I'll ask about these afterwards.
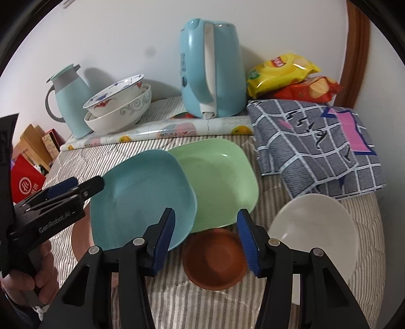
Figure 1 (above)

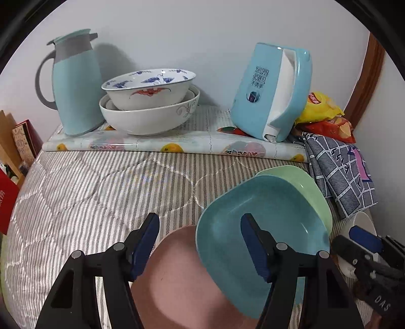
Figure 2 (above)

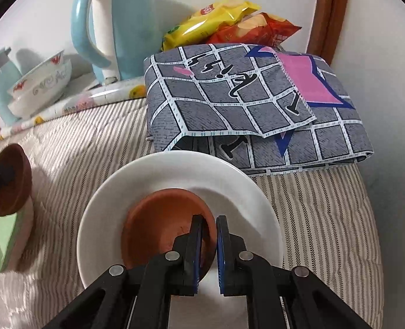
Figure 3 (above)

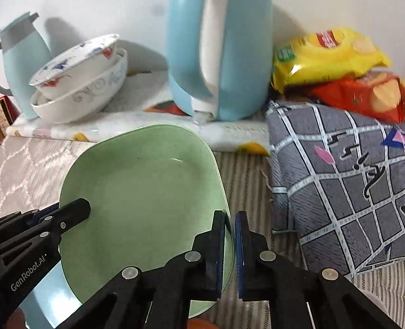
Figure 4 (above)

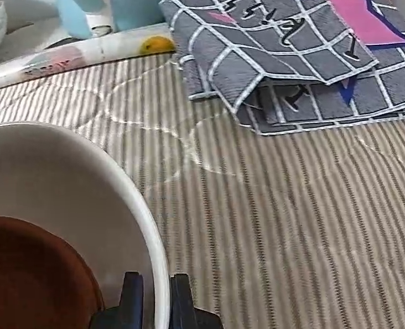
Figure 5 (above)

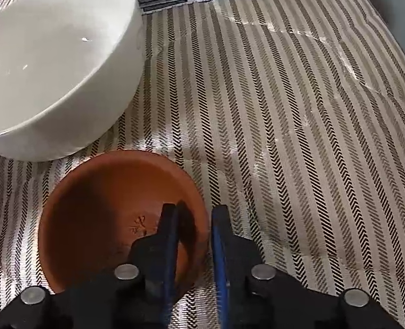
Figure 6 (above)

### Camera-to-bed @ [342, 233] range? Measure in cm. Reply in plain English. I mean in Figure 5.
Roughly 22.7cm from the viewpoint.

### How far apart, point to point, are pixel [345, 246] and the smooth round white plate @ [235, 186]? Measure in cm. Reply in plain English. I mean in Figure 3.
Somewhere around 14.1cm.

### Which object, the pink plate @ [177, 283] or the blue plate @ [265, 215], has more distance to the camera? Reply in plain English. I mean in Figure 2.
That would be the blue plate.

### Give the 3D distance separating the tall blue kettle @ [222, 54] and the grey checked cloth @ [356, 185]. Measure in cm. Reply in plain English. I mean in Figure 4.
Close to 19.3cm.

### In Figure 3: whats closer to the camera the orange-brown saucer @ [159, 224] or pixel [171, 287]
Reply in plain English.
Pixel [171, 287], by the look of it.

